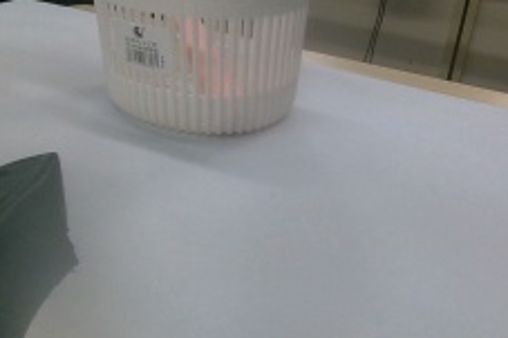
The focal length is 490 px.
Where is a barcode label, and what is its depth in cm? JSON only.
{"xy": [146, 41], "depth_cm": 30.5}
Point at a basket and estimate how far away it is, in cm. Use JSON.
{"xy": [202, 39], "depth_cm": 29.7}
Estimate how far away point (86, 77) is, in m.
0.423
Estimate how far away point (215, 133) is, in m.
0.330
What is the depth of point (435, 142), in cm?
34.2
